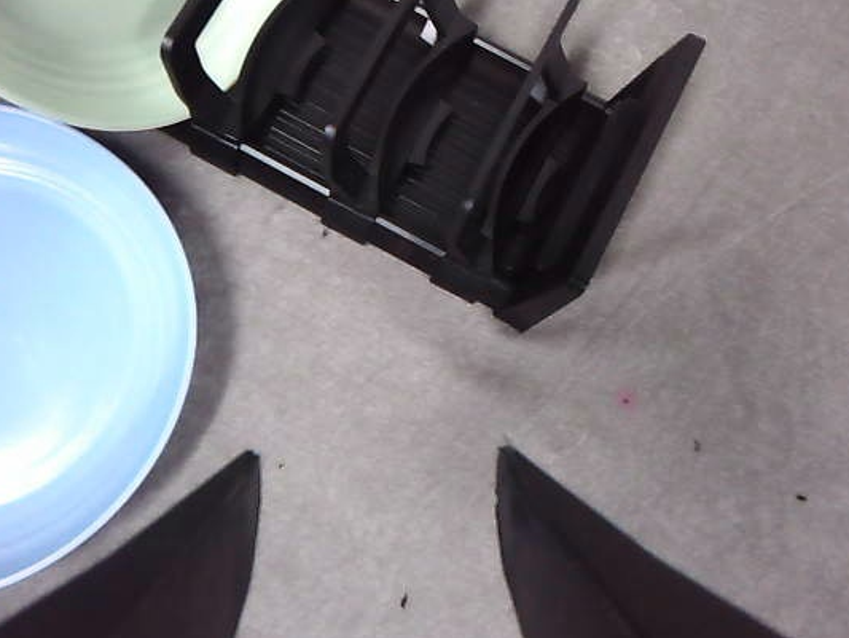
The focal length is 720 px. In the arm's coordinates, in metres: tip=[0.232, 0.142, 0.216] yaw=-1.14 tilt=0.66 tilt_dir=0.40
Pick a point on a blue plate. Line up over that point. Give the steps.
Blue plate: at (5, 342)
Spot straight below the gripper: (360, 500)
Error right in the image ≈ -0.152 m
Error up in the image ≈ 0.063 m
Image right, in the arm's axes = (cos(yaw), sin(yaw)) = (cos(-1.14), sin(-1.14)) = (0.418, -0.909)
Image up, in the arm's axes = (-sin(yaw), cos(yaw)) = (0.909, 0.418)
Move = error right × image right + error up × image up = -0.152 × (0.418, -0.909) + 0.063 × (0.909, 0.418) = (-0.006, 0.165) m
Goal = tip + move = (0.232, 0.142) + (-0.006, 0.165) = (0.226, 0.307) m
Length of the move = √((-0.006)² + 0.165²) = 0.165 m
Lined up before the move (within 0.02 m)? 0.165 ≥ 0.02, so no
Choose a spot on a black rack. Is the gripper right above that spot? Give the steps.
Black rack: at (434, 142)
Spot straight below the gripper: (360, 500)
Error right in the image ≈ 0.033 m
Error up in the image ≈ 0.164 m
Image right, in the arm's axes = (cos(yaw), sin(yaw)) = (cos(-1.14), sin(-1.14)) = (0.418, -0.909)
Image up, in the arm's axes = (-sin(yaw), cos(yaw)) = (0.909, 0.418)
Move = error right × image right + error up × image up = 0.033 × (0.418, -0.909) + 0.164 × (0.909, 0.418) = (0.163, 0.039) m
Goal = tip + move = (0.232, 0.142) + (0.163, 0.039) = (0.395, 0.181) m
Length of the move = √(0.163² + 0.039²) = 0.168 m
Lined up (within 0.02 m)? 0.168 ≥ 0.02, so no
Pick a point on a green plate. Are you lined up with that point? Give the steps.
Green plate: at (43, 10)
Spot straight below the gripper: (360, 500)
Error right in the image ≈ -0.127 m
Error up in the image ≈ 0.181 m
Image right, in the arm's axes = (cos(yaw), sin(yaw)) = (cos(-1.14), sin(-1.14)) = (0.418, -0.909)
Image up, in the arm's axes = (-sin(yaw), cos(yaw)) = (0.909, 0.418)
Move = error right × image right + error up × image up = -0.127 × (0.418, -0.909) + 0.181 × (0.909, 0.418) = (0.111, 0.191) m
Goal = tip + move = (0.232, 0.142) + (0.111, 0.191) = (0.343, 0.333) m
Length of the move = √(0.111² + 0.191²) = 0.221 m
Lined up (within 0.02 m)? 0.221 ≥ 0.02, so no
